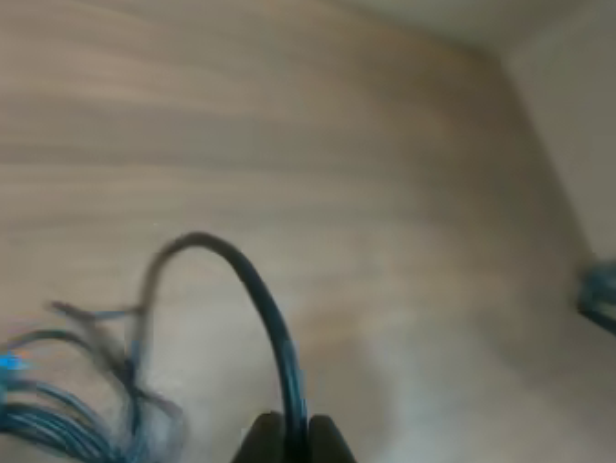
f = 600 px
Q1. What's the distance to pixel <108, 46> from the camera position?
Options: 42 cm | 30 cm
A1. 42 cm

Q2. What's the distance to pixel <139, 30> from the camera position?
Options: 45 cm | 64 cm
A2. 45 cm

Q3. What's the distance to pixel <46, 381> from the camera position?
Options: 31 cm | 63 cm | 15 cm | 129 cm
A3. 31 cm

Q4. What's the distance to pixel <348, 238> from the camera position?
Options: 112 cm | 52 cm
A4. 52 cm

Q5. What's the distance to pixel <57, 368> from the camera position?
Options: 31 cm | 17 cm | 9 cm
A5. 31 cm

